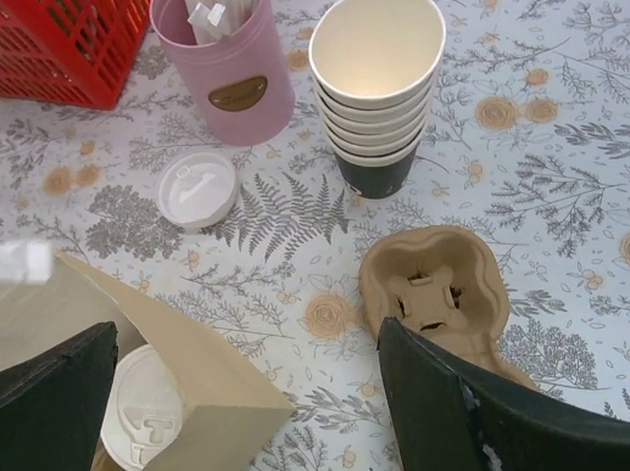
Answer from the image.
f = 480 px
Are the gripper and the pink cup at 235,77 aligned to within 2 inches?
No

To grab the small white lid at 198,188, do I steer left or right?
Left

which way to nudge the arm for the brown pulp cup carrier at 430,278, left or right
Right

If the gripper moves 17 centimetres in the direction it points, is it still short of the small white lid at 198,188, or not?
Yes

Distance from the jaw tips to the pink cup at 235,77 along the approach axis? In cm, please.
33.1 centimetres

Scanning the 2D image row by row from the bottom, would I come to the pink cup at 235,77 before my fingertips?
No

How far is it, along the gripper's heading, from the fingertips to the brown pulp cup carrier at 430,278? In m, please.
0.182 metres

